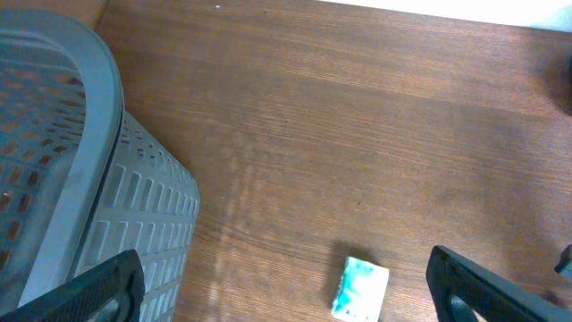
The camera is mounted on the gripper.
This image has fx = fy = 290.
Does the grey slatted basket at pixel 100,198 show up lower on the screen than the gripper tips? No.
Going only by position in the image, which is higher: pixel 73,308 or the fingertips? The fingertips.
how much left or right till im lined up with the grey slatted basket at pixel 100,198 Left: 3.9 inches.
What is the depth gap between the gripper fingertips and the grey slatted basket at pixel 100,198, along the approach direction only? Approx. 2.3 inches.
